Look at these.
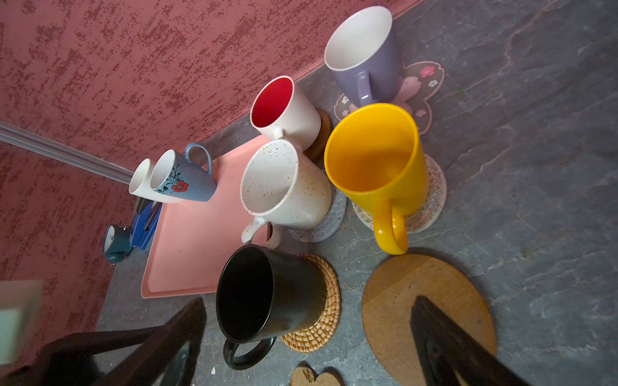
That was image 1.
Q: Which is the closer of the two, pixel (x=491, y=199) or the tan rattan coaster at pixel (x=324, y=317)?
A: Pixel (x=491, y=199) is nearer.
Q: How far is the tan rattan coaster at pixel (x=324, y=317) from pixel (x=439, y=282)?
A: Roughly 13.0 cm.
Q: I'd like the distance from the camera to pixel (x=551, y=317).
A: It's about 16.5 cm away.
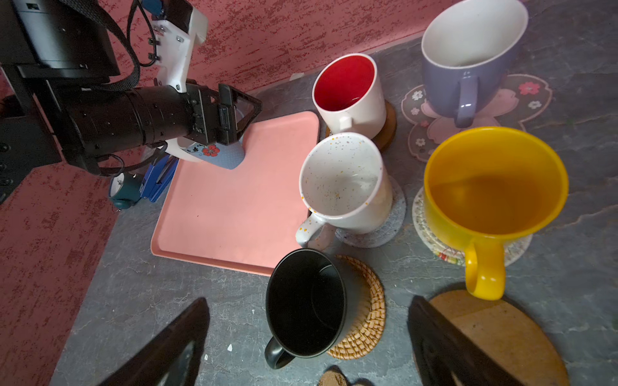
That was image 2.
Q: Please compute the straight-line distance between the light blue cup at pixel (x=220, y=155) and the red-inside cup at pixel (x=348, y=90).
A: Looks like 24.4 cm.
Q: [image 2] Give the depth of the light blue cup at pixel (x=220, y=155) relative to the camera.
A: Depth: 39.8 cm.
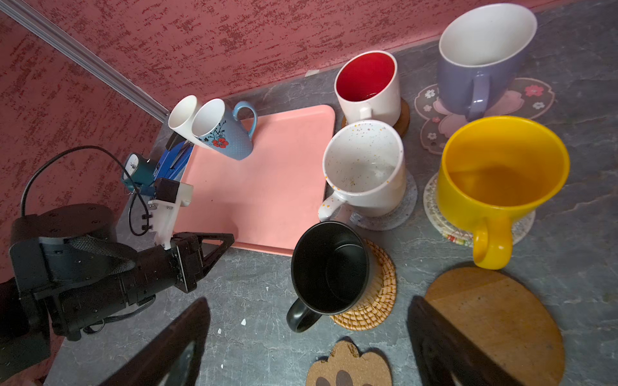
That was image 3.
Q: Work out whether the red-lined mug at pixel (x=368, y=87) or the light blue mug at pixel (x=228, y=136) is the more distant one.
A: It would be the light blue mug.
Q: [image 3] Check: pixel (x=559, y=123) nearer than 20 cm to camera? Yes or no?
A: No
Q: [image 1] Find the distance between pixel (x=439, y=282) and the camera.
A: About 20.1 cm from the camera.
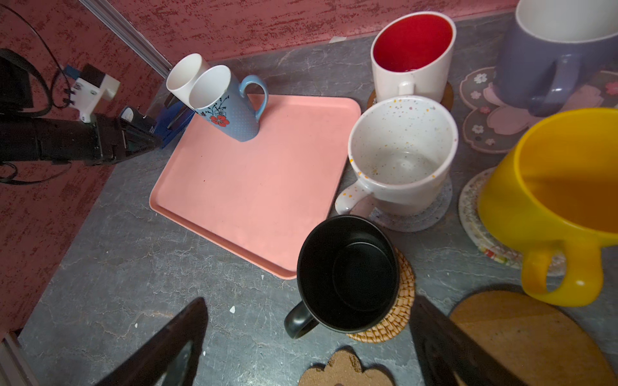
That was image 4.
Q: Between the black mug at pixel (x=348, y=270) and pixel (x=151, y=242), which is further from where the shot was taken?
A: I think pixel (x=151, y=242).
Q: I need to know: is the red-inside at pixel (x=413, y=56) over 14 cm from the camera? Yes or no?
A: Yes
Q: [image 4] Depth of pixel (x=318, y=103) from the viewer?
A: Maybe 37.7 cm.
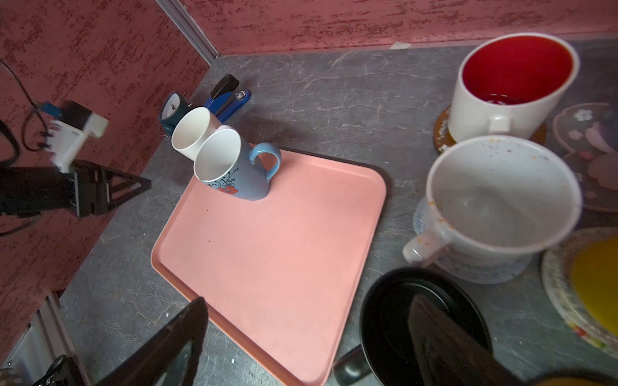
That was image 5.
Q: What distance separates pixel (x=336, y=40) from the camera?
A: The depth is 47.1 cm.
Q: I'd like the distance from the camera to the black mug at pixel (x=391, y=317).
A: 22.9 cm, roughly.
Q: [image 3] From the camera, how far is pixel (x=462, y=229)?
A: It's roughly 24.0 cm from the lens.
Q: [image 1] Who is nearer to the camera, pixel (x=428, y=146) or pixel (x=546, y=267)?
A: That would be pixel (x=546, y=267).
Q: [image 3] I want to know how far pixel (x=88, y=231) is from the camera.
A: The camera is 20.9 cm from pixel (x=88, y=231).
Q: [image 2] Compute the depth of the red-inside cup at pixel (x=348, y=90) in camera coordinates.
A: Depth: 31.6 cm.
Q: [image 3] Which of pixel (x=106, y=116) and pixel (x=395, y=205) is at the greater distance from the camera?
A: Looks like pixel (x=106, y=116).
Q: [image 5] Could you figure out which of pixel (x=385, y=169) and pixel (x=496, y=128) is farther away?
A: Pixel (x=385, y=169) is further away.
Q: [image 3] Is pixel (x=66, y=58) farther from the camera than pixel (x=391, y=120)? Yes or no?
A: Yes
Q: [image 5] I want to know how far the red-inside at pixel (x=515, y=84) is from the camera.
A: 23.8 cm or so.
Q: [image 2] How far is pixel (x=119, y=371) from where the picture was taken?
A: 6.0 cm, roughly.
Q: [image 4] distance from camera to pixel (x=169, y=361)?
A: 7.2 cm.
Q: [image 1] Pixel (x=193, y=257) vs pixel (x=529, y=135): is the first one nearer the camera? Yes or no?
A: No
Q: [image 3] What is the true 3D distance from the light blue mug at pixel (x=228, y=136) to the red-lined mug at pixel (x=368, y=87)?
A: Roughly 25.6 cm.
